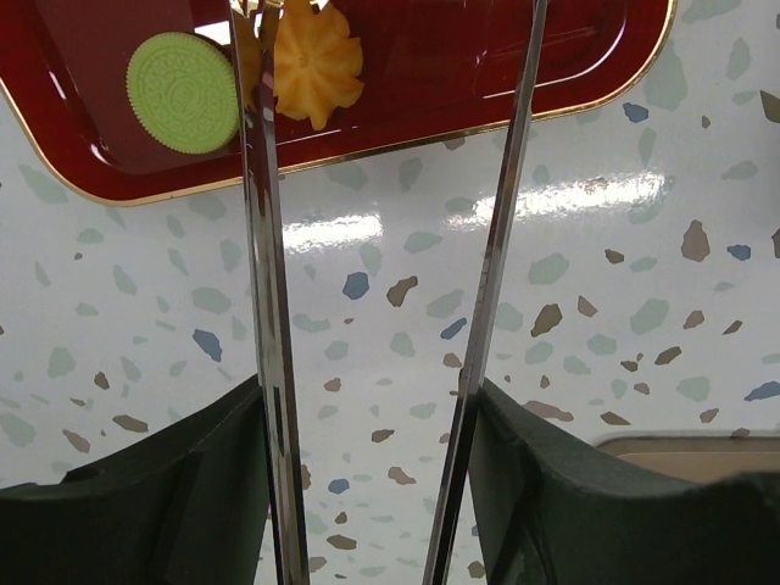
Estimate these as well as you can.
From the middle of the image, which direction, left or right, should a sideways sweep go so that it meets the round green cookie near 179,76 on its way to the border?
left

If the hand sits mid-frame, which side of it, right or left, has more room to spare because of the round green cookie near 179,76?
right

